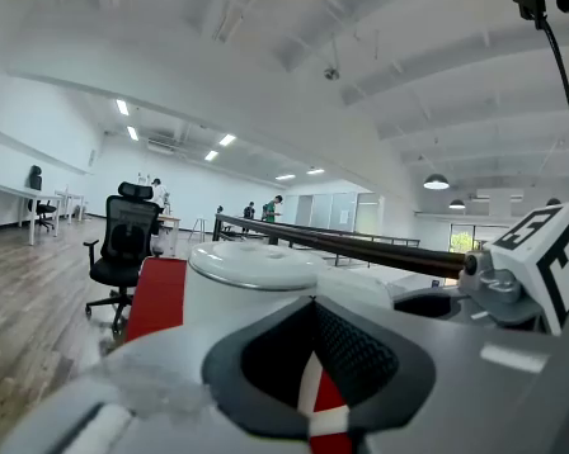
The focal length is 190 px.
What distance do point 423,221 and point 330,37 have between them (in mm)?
5248

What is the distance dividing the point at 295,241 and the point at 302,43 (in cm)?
199.0

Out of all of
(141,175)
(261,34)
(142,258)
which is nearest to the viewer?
(142,258)

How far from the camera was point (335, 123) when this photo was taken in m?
3.153

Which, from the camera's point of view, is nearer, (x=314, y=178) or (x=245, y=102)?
(x=245, y=102)

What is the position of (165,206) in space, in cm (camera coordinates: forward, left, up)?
(476.1, 319.4, 48.8)

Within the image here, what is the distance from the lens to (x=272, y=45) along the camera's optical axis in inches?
80.14

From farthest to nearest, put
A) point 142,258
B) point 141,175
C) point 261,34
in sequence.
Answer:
point 141,175, point 261,34, point 142,258

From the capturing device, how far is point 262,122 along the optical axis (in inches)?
95.91

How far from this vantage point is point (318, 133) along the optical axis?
298.7 centimetres

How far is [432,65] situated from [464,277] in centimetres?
341.1

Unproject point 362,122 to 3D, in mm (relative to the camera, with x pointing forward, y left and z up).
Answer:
(3518, -1671, 2244)

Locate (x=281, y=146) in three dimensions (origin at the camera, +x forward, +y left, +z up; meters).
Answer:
(2.761, 0.063, 1.230)

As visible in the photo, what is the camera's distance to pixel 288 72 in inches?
96.11

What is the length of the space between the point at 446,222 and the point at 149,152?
8.889 m

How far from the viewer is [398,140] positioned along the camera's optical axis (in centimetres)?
389.8

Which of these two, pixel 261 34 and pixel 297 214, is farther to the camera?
pixel 297 214

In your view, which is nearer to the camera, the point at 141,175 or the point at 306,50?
the point at 306,50

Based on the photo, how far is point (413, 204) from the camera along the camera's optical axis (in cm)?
482.5

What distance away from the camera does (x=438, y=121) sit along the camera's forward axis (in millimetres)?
2699

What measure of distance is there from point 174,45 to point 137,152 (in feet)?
13.835

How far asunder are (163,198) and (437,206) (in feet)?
24.985

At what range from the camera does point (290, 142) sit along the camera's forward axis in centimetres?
273.4
